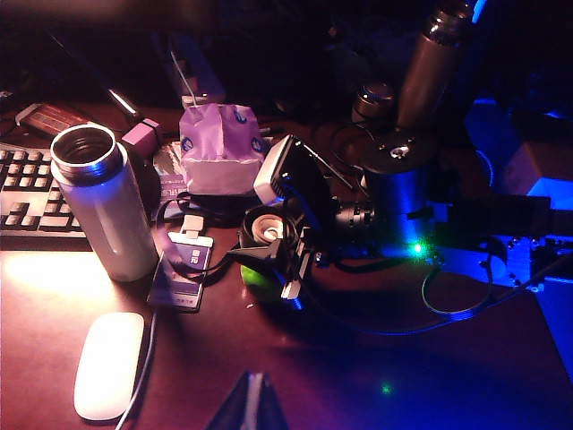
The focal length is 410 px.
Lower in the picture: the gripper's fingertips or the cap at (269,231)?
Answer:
The gripper's fingertips are lower in the picture.
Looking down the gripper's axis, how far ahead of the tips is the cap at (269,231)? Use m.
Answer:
The cap at (269,231): 0.310 m.
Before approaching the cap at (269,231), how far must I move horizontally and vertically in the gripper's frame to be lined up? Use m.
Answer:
It's 0.020 m left and 0.147 m down.
